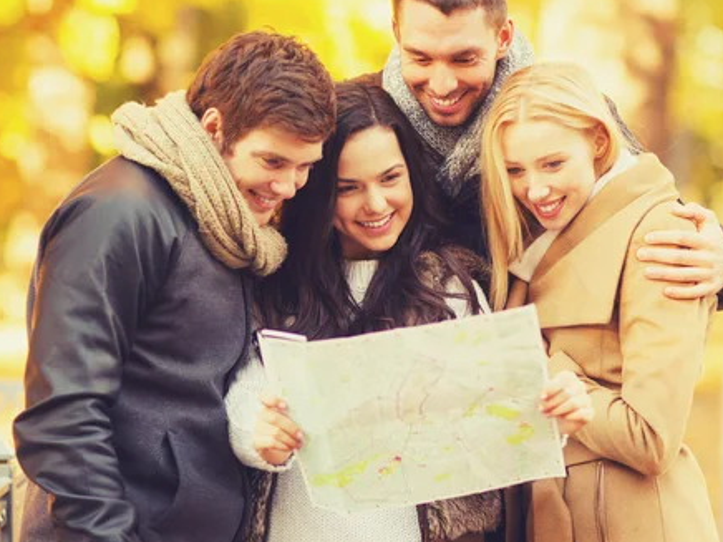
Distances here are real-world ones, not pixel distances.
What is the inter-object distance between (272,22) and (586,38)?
65.2 inches

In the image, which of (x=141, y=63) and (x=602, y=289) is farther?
(x=141, y=63)

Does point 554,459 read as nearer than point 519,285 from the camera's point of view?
Yes

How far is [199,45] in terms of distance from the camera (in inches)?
552

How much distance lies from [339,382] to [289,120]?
538mm

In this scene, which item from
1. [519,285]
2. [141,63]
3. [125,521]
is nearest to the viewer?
[125,521]

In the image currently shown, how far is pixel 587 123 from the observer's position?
2718 millimetres

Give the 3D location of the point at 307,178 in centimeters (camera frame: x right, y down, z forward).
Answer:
(-12, -21, 278)

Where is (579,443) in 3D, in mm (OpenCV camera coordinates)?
(484, 383, 2699)

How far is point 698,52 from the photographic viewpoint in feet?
74.2

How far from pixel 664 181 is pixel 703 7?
54.9 ft

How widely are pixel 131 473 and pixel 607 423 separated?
3.19 ft

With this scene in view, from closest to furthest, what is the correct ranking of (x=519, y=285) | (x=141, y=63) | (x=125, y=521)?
(x=125, y=521) → (x=519, y=285) → (x=141, y=63)

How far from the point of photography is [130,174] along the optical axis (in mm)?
2429

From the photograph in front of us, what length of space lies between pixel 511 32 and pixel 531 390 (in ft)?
4.11

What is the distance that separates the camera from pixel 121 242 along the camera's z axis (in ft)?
7.60

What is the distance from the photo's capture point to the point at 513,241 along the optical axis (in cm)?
278

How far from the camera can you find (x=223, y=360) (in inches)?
99.0

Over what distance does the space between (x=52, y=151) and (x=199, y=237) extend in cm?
874

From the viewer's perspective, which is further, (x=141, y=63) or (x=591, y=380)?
(x=141, y=63)

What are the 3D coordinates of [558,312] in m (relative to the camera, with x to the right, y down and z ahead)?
(0.43, 0.09, 2.69)

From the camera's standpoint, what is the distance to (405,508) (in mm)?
2666

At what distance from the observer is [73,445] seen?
88.2 inches
